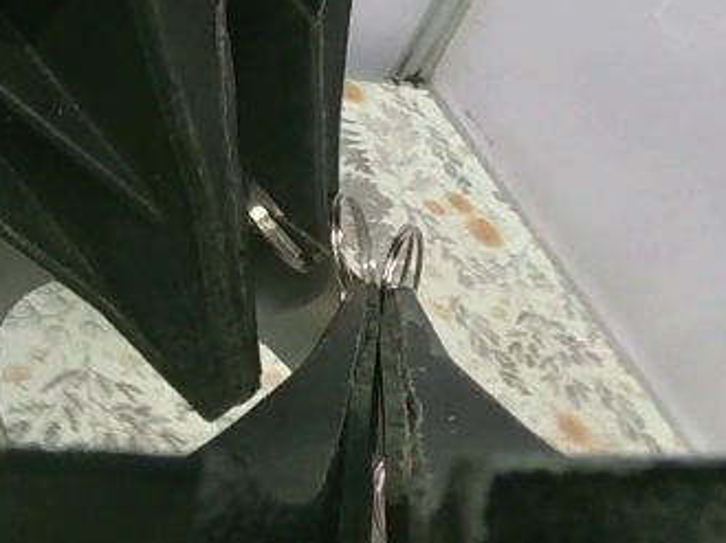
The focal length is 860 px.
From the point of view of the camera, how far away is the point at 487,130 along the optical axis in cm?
95.5

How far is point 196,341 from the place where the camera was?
0.478ft

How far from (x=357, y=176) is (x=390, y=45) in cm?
27.8

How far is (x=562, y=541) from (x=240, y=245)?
0.11 m

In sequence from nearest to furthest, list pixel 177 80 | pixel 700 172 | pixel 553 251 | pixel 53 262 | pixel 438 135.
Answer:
pixel 177 80, pixel 53 262, pixel 700 172, pixel 553 251, pixel 438 135

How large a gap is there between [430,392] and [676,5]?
0.76 m

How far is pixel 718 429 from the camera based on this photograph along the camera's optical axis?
29.39 inches

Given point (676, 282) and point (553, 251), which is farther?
point (553, 251)

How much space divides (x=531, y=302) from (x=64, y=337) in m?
0.42

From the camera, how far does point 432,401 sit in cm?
9.6

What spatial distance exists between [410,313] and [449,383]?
31 millimetres

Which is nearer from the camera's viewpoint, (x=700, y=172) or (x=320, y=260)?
(x=320, y=260)

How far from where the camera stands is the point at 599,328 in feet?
2.64

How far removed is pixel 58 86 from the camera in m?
0.14

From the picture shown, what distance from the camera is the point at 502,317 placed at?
2.446ft

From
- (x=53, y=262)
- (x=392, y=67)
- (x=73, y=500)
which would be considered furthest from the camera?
(x=392, y=67)

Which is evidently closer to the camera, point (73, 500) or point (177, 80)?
point (73, 500)

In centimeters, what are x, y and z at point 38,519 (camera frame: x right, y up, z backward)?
(-1.3, -1.0, -3.4)

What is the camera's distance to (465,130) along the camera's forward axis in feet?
3.15

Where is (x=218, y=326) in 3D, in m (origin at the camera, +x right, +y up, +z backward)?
(-0.023, -0.009, -0.142)

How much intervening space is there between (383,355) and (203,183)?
0.04 metres

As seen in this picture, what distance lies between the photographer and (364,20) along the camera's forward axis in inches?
37.70

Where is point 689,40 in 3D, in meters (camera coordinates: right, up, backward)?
(0.293, 0.206, -0.747)
